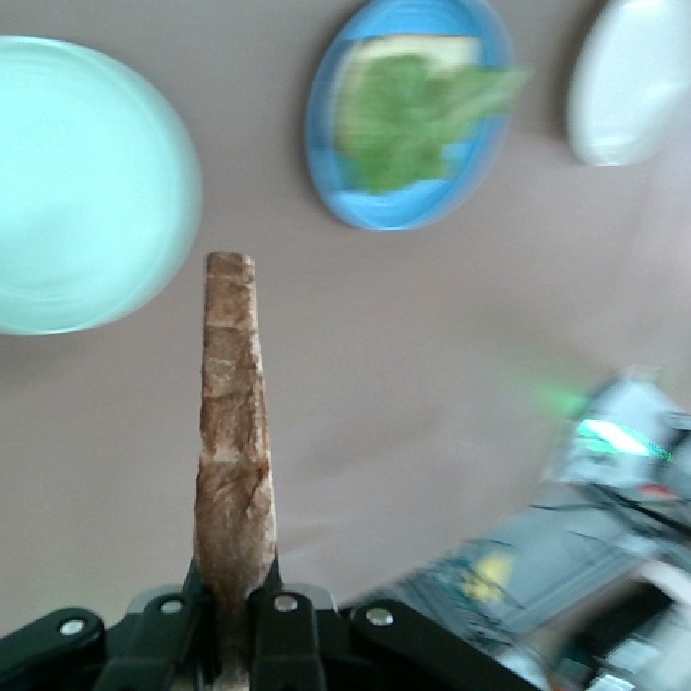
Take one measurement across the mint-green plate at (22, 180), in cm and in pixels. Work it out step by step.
Physical size ≈ 20.1 cm
Edges: (23, 38), (23, 333)
Size in the image = 333 - 38 = 295 px
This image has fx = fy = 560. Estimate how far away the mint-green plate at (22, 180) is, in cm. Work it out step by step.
Depth = focal length × physical size / size in the image = 560 × 20.1 / 295 = 38.2 cm
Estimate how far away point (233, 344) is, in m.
0.150
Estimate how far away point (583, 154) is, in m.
0.644
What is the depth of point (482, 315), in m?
0.727
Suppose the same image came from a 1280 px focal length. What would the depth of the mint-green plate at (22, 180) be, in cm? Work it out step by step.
Depth = focal length × physical size / size in the image = 1280 × 20.1 / 295 = 87.2 cm
